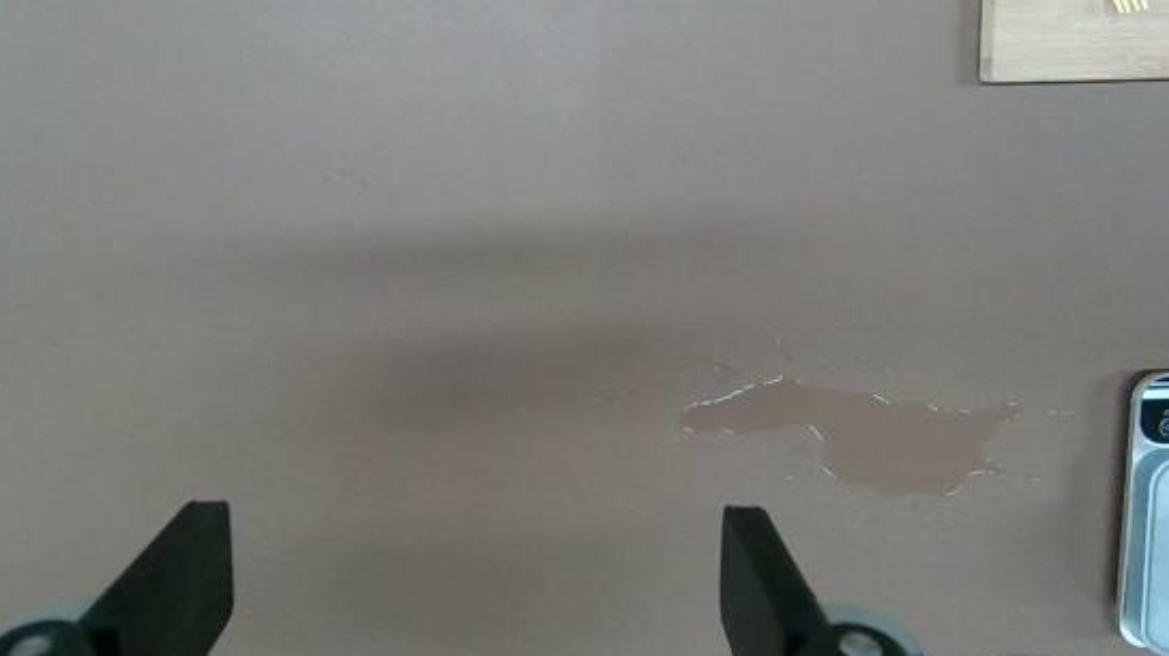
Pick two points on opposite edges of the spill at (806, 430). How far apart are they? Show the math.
Actual size ≈ 22.0 cm
Opposite edges: (681, 415), (985, 453)
Apparent size = sqrt((985 - 681)^2 + (453 - 415)^2) = 306 px
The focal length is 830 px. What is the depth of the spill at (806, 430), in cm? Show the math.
Depth = focal length * actual size / apparent size = 830 * 22.0 / 306 = 59.7 cm
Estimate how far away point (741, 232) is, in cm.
55.4
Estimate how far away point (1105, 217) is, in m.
0.561
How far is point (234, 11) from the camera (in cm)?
52.1
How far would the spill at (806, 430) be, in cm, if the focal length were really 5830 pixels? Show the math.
Depth = focal length * actual size / apparent size = 5830 * 22.0 / 306 = 419.2 cm
